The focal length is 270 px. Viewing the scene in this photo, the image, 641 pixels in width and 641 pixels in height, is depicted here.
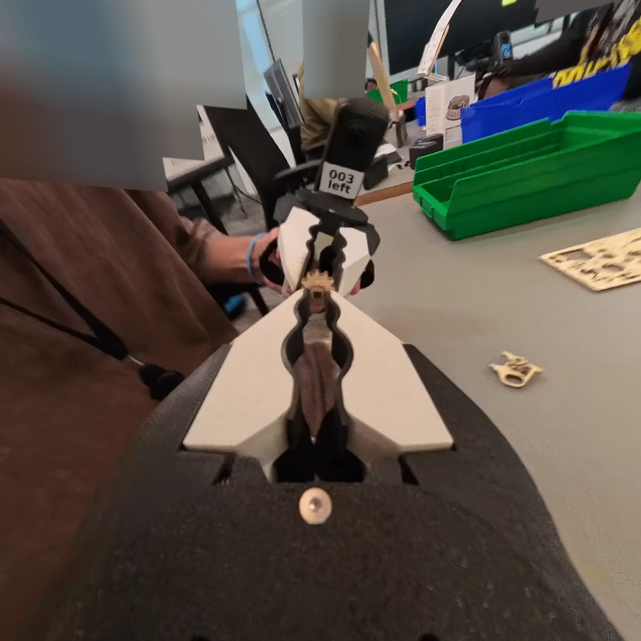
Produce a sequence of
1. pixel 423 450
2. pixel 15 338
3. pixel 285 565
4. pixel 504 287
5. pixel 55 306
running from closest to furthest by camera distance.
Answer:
pixel 285 565, pixel 423 450, pixel 15 338, pixel 55 306, pixel 504 287

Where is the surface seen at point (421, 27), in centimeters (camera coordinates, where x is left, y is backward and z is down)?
(-99.7, -265.4, -289.1)

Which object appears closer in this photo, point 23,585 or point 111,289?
point 23,585

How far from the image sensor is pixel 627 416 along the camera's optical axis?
20.3cm

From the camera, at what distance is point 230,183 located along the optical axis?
13.498ft

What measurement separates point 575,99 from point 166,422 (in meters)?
1.016

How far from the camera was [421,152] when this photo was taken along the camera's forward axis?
0.748m

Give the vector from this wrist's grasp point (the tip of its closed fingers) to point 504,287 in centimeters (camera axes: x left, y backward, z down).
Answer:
(-23.8, -19.4, -2.7)

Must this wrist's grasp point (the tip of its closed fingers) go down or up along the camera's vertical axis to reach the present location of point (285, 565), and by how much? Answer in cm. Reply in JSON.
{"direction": "down", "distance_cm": 5.4}

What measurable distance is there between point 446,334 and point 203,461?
30.9cm

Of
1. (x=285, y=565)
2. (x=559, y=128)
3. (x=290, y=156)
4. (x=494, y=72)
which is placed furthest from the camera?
(x=290, y=156)

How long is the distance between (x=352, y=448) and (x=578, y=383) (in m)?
0.267

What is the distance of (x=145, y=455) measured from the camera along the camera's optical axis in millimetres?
62

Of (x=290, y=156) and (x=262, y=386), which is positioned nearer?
(x=262, y=386)

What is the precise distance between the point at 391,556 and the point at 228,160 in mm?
767

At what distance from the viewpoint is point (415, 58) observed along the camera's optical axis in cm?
280.4

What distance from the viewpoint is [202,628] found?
0.037 metres

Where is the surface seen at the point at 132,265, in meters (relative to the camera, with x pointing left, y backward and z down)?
(0.194, -0.276, -0.056)

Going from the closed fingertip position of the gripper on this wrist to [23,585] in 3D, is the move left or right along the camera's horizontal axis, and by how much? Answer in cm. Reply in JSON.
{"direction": "left", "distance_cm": 15.3}

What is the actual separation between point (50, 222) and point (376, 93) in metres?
1.979

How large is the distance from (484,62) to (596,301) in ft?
4.772

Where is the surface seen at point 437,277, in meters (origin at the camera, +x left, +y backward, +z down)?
(-0.175, -0.403, -0.064)

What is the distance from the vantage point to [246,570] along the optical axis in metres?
0.042

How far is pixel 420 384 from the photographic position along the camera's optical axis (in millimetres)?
80

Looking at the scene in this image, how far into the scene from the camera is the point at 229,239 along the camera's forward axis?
15.33 inches

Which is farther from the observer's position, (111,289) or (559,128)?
(559,128)

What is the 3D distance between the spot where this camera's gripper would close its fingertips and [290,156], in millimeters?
5093
